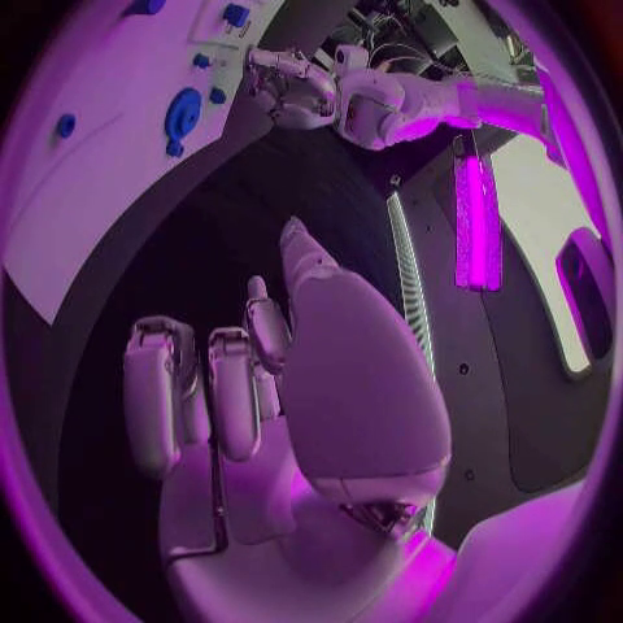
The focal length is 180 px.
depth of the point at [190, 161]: 9.5 in
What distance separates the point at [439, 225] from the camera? 60.4 in
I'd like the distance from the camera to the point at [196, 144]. 8.6 in
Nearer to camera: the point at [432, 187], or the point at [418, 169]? the point at [432, 187]
